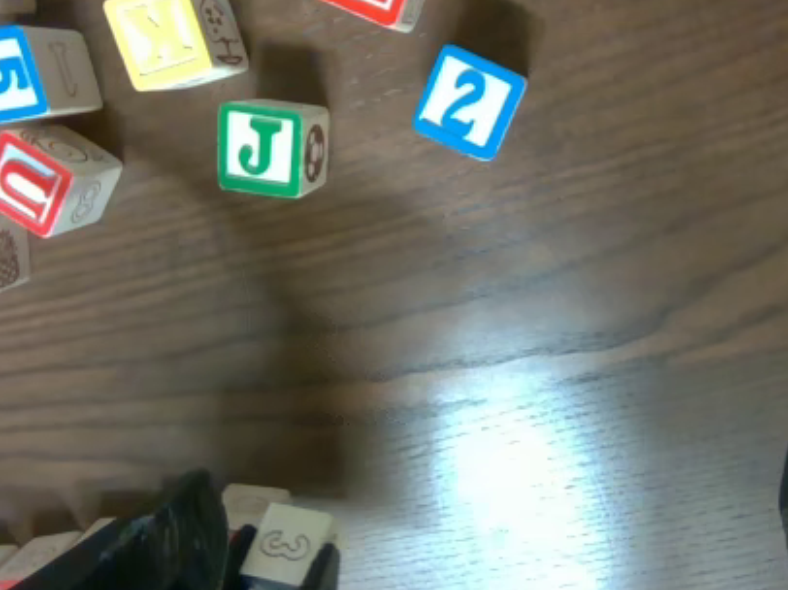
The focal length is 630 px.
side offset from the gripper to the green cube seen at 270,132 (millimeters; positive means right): -74
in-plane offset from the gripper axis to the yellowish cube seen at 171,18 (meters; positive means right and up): -0.10, 0.06
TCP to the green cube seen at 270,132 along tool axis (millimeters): 144
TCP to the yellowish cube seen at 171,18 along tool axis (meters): 0.15
